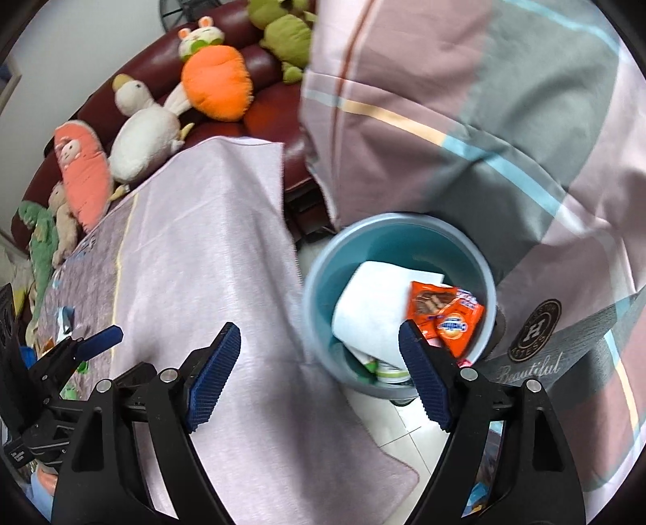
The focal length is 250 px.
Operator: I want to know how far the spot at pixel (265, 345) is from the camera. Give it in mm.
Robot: The camera sees the spot at pixel (265, 345) at a depth of 235 millimeters.
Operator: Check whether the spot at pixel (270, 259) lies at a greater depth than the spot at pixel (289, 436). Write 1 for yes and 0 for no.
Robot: 1
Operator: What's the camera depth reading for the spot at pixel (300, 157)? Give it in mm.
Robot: In camera coordinates, the spot at pixel (300, 157) has a depth of 506 millimeters.
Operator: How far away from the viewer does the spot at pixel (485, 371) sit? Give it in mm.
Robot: The spot at pixel (485, 371) appears at a camera distance of 222 millimeters.
